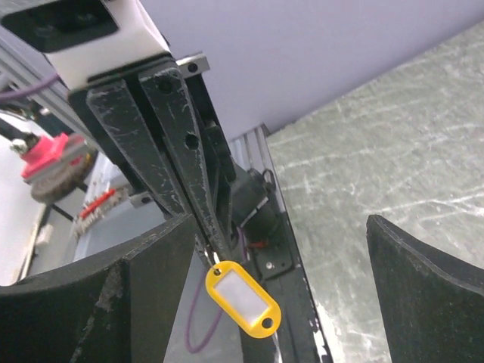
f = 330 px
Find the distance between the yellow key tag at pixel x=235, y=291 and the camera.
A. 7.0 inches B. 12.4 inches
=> A. 7.0 inches
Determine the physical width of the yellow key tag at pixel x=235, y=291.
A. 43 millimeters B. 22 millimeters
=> B. 22 millimeters
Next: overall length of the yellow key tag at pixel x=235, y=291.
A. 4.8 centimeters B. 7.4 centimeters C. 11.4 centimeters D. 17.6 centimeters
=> A. 4.8 centimeters
